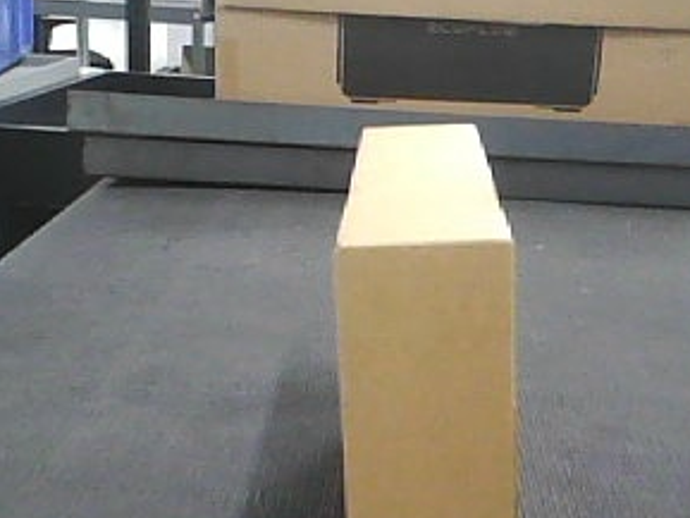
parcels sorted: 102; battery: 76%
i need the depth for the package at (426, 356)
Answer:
Approx. 343 millimetres.
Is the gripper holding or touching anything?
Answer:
No gripper can be seen in the photo, so nothing is visibly being held or touched.
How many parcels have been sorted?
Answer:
102 parcels
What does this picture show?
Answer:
A plain cardboard box stands upright on a dark grey surface, with a larger cardboard box bearing a black panel behind it.
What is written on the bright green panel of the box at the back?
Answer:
The panel on the box at the back is black, not bright green, and its faint lettering is hard to read.
